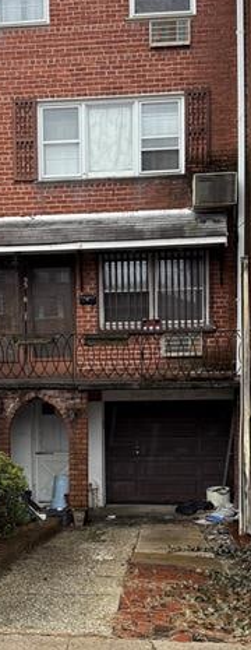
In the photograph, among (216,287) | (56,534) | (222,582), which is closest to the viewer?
(222,582)

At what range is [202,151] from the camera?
1181 centimetres

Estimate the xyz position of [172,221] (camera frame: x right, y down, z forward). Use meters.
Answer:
(0.74, -1.62, 11.34)

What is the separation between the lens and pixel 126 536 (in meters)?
9.47

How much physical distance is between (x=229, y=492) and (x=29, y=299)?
465cm

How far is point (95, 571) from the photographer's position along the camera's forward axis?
676 centimetres

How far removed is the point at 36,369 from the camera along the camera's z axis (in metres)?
11.7

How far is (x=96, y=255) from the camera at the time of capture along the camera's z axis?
11.8 metres

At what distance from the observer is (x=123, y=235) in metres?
11.1

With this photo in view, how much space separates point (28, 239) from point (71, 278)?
1.10m

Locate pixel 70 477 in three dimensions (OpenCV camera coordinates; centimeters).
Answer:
(-91, 252, 1142)

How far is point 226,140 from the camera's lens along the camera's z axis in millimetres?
11753

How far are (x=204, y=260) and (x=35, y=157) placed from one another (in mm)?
3310

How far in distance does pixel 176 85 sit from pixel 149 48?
0.76m

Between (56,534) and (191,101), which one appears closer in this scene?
(56,534)

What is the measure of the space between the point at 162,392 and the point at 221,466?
6.04 ft

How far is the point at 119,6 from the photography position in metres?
12.0

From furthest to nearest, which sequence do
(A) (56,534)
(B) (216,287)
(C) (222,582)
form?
1. (B) (216,287)
2. (A) (56,534)
3. (C) (222,582)

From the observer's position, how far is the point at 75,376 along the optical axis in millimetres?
11428

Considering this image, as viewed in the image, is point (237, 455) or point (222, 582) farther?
point (237, 455)

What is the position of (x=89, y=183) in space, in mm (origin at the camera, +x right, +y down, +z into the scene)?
(-599, -2333, 11974)

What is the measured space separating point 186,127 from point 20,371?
484 cm
